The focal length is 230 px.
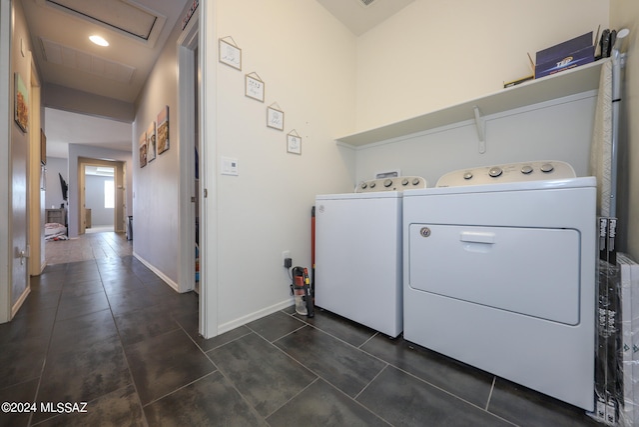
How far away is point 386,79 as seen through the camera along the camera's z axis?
6.91ft

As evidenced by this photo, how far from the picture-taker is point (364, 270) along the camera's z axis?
1.41 m

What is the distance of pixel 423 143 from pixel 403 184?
381 mm

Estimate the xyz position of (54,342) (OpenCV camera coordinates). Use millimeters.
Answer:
(-1452, 705, 1281)

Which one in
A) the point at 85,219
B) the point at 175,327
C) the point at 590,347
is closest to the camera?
the point at 590,347

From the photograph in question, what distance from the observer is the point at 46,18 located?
84.0 inches

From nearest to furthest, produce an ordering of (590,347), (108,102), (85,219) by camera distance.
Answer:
(590,347) → (108,102) → (85,219)

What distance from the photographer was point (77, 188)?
18.6 feet

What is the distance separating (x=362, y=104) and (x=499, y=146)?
49.2 inches

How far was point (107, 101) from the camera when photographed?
3.73 metres

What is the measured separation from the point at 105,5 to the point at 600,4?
3454 mm

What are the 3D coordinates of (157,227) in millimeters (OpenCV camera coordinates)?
(-1861, 160, 2684)

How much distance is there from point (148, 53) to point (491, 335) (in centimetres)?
392

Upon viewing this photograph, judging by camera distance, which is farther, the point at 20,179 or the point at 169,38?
the point at 169,38

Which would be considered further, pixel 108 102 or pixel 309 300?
pixel 108 102

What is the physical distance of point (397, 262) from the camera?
4.19 feet

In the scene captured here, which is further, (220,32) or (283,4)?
(283,4)

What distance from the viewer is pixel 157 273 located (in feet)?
8.61

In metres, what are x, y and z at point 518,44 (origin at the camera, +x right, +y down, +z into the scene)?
(1.25, -1.06, 1.47)

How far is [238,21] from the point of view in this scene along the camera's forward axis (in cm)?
146

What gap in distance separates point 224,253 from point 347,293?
2.64 ft

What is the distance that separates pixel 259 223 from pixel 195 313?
2.66 ft

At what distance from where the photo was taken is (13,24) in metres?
1.61
